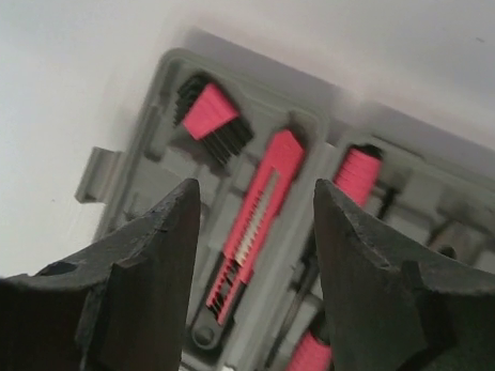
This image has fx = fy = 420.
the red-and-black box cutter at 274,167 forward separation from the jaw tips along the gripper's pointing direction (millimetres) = 76
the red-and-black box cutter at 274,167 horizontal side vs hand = right
